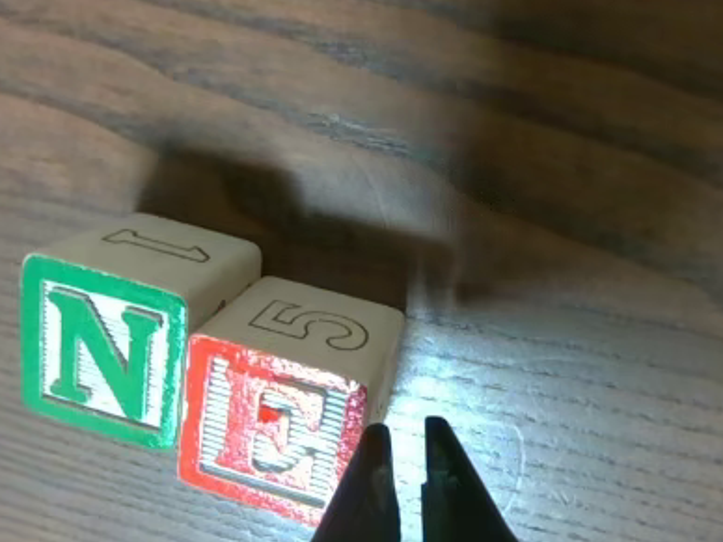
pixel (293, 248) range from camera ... 12.1 cm.
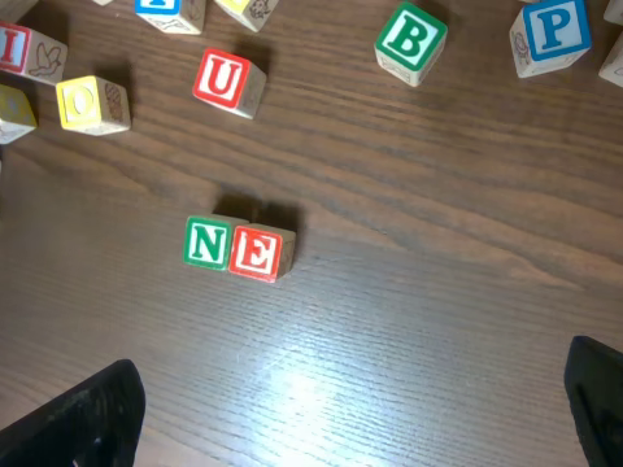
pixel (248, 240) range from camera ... 25.6 cm.
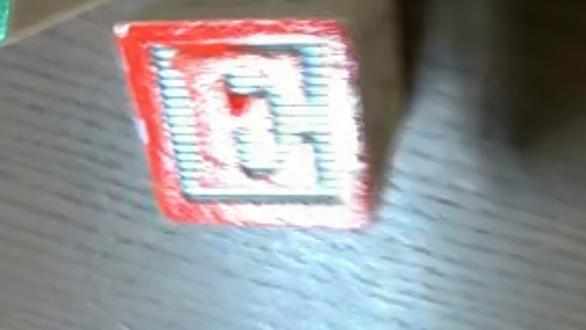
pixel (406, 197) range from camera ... 11.9 cm.
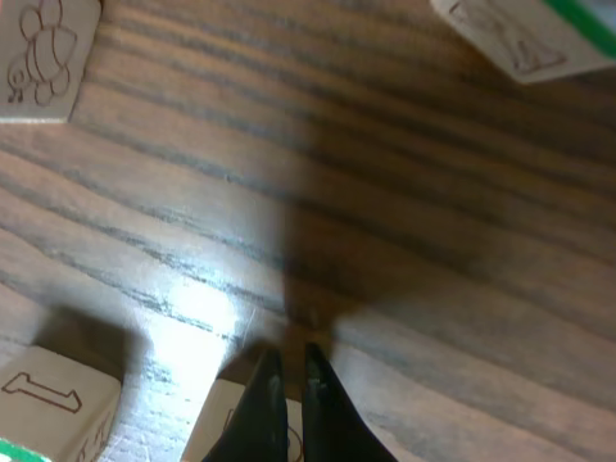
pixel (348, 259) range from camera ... 10.4 cm.
